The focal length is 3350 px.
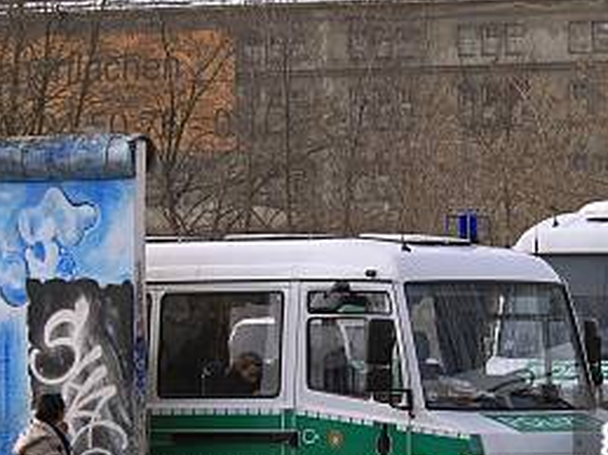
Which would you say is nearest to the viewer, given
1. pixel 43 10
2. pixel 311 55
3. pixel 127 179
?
pixel 127 179

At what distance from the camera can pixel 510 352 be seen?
2521cm

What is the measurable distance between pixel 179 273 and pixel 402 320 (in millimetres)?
2068

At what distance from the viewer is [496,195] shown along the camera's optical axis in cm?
6499

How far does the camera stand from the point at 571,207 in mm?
60810

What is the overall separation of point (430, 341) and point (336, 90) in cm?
5494

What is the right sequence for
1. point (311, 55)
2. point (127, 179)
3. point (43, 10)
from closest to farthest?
1. point (127, 179)
2. point (43, 10)
3. point (311, 55)

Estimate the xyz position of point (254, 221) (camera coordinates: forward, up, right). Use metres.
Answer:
(69.68, 0.12, -1.02)

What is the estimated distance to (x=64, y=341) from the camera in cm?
2527

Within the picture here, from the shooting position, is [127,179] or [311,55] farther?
[311,55]

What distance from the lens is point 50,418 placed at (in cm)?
2246

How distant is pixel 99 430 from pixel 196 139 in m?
45.6

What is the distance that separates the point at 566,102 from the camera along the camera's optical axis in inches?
2895

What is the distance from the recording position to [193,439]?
25716 millimetres

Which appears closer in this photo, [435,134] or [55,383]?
[55,383]

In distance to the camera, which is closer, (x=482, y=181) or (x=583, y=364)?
(x=583, y=364)

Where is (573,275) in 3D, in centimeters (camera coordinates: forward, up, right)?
(3112, -45, 251)

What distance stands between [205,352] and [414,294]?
180 cm

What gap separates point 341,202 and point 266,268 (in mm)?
47170

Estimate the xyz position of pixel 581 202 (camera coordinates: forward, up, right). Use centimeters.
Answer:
(6096, 45, 505)

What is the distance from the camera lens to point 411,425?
2462cm

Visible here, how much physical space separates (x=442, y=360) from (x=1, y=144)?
148 inches

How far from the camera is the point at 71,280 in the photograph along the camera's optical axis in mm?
25185
